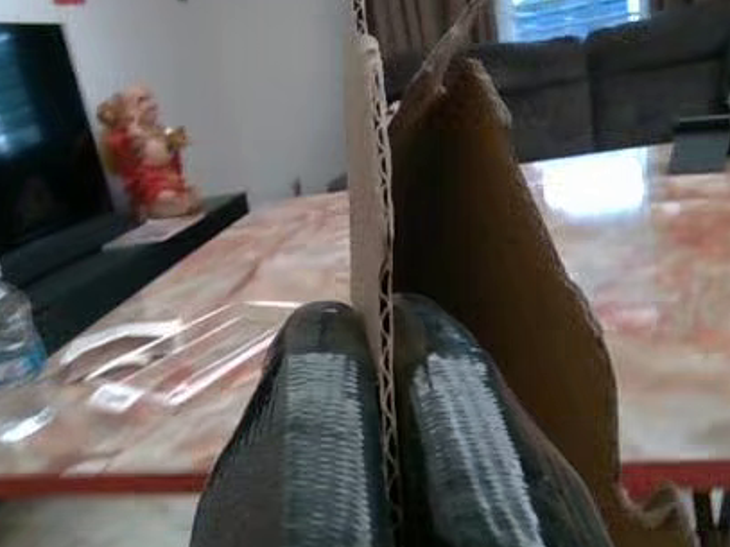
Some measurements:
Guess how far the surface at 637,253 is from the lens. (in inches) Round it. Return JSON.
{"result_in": 26}
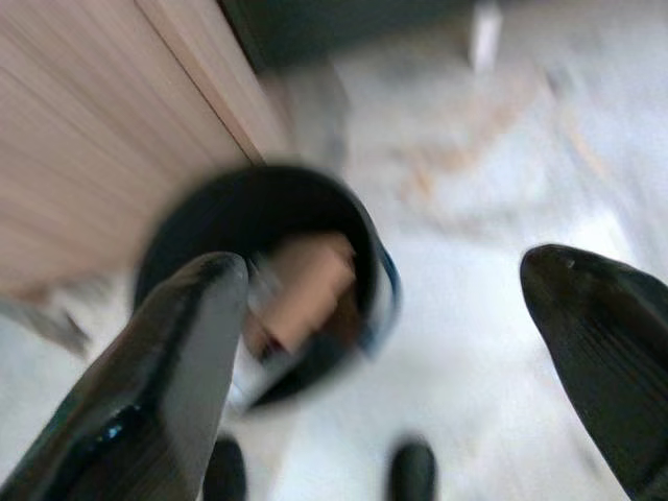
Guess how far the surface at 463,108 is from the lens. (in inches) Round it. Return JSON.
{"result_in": 32}
